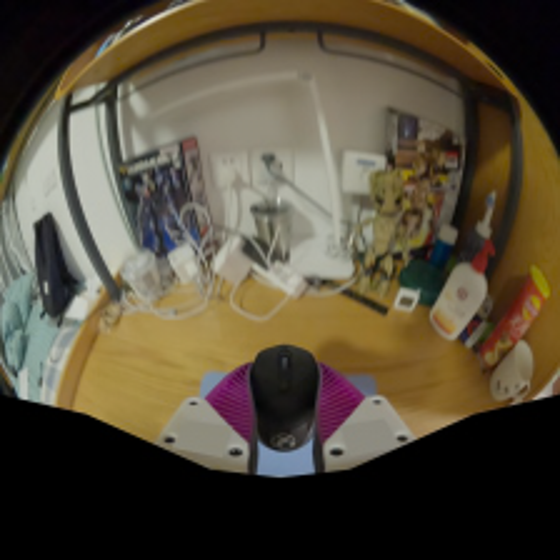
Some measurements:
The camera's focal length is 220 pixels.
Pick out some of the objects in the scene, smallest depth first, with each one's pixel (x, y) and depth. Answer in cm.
- white pump bottle: [463, 291], 25.6 cm
- wooden figurine: [386, 186], 32.7 cm
- blue bottle: [443, 246], 39.0 cm
- white power strip: [281, 276], 41.5 cm

